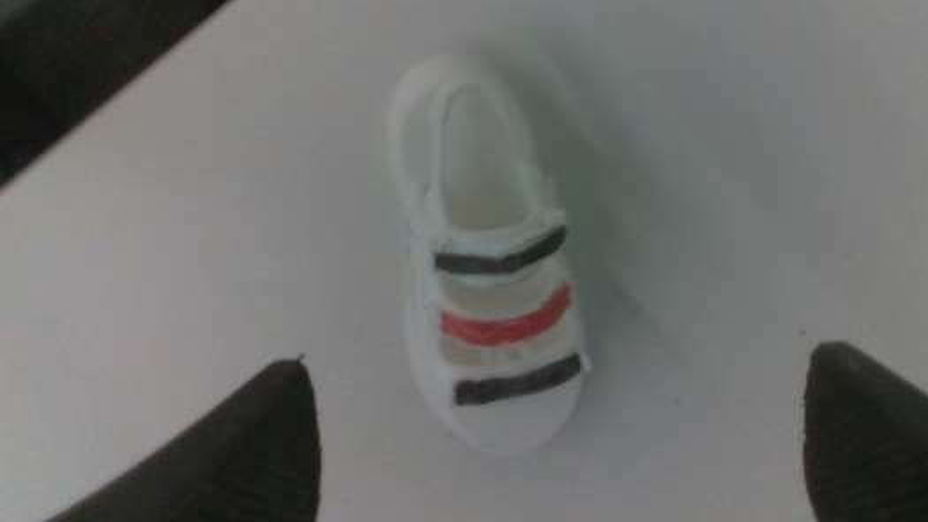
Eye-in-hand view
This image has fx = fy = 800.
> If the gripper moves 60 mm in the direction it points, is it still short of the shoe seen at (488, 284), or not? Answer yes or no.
Yes
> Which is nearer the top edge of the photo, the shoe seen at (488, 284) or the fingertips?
The shoe seen at (488, 284)
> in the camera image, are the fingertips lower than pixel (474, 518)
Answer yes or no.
No
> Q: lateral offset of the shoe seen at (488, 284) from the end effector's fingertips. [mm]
Left 20 mm
